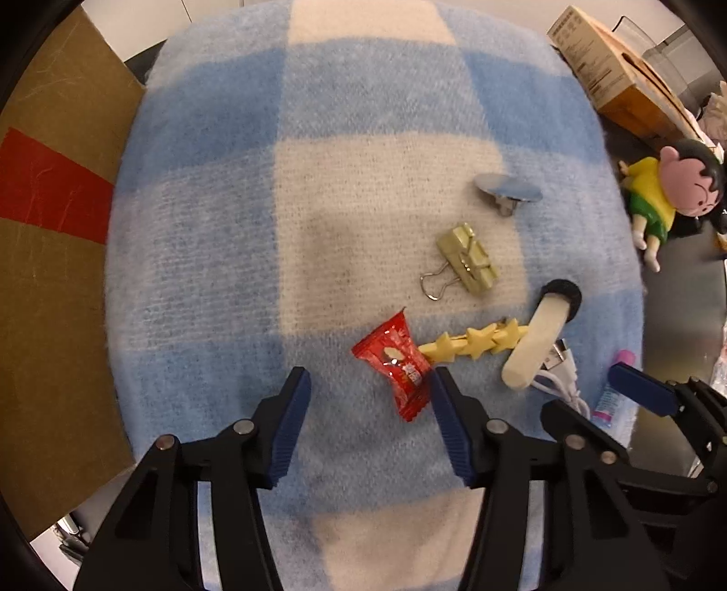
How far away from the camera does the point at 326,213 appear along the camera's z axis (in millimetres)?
125

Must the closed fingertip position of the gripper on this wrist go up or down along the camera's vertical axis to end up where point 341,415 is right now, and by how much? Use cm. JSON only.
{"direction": "down", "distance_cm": 1.9}

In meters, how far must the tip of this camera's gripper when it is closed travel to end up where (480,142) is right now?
0.143

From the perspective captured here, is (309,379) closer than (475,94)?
Yes

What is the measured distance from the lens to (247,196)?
122mm

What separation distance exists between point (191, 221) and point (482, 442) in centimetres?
15.7

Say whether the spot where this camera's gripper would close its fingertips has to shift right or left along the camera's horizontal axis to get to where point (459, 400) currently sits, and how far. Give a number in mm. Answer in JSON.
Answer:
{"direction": "right", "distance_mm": 31}

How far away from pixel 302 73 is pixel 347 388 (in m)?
0.184

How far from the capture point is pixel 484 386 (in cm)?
12.9

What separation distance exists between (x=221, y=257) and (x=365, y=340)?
0.259 feet

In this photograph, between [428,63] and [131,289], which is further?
[428,63]

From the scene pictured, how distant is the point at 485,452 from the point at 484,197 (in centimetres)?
12.3

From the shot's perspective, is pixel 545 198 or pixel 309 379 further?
pixel 545 198

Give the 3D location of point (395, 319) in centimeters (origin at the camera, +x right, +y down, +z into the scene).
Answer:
(1.0, 0.8, 11.5)

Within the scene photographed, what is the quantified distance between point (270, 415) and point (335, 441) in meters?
0.054

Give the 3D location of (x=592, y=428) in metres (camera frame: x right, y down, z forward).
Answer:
(0.091, 0.052, 0.078)

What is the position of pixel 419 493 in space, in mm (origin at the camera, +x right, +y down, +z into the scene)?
(27, 105, 124)

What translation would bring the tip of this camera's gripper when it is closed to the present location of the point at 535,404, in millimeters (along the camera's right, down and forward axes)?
(96, 25, 2)

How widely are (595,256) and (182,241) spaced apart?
0.813 ft

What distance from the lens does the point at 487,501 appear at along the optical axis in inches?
1.92

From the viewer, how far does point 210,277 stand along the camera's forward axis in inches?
4.68

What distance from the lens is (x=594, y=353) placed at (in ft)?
0.449

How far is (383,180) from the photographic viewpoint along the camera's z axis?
0.422ft

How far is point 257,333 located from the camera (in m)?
0.120

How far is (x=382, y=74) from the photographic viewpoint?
5.18 inches
